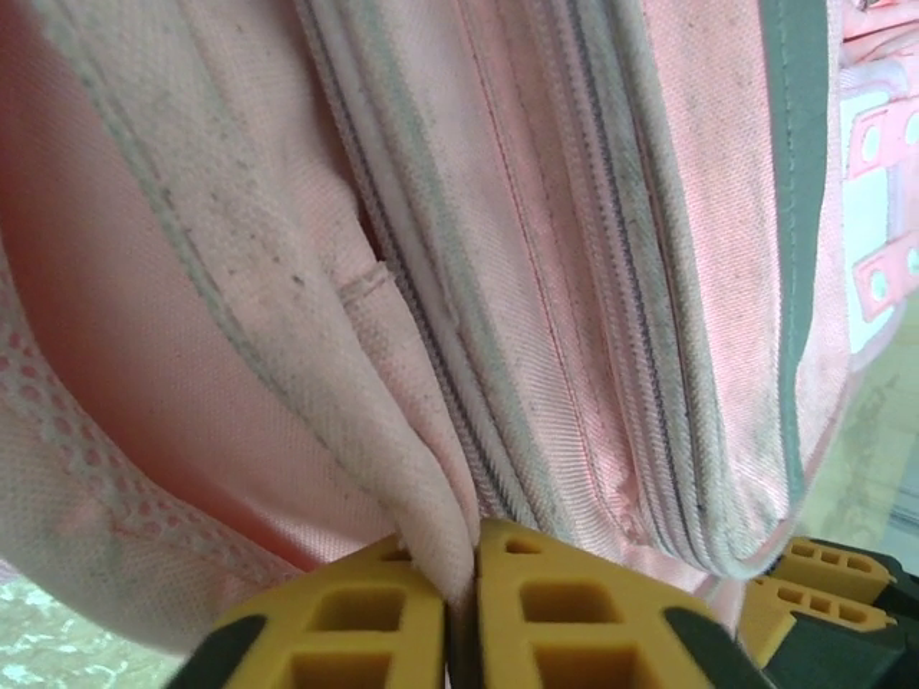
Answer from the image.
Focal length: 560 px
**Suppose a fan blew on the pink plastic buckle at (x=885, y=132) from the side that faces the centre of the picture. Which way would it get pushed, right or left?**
Right

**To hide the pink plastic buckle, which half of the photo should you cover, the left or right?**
Right

